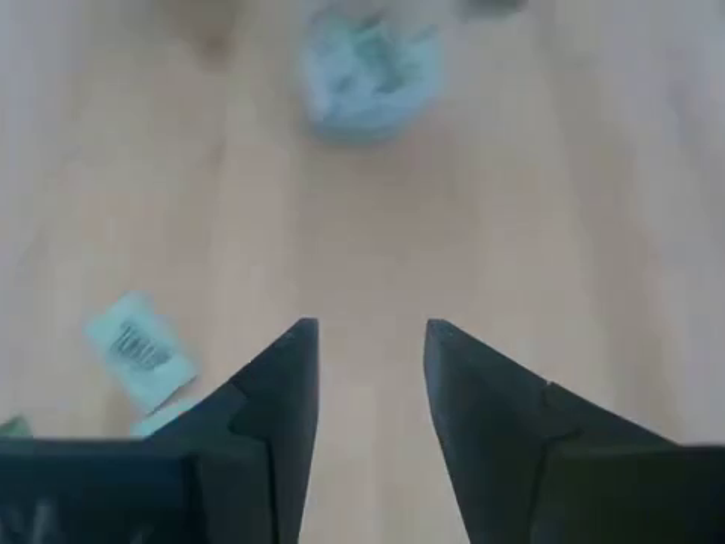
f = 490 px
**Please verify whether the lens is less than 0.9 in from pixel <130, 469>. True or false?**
False.

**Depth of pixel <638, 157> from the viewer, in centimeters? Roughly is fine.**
38 cm.

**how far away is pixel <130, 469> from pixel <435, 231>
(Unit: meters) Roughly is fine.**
0.29 m.

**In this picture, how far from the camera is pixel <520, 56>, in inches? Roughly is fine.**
15 in.

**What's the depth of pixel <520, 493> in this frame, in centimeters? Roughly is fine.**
7 cm.

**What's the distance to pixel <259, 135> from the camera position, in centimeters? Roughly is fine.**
32 cm.

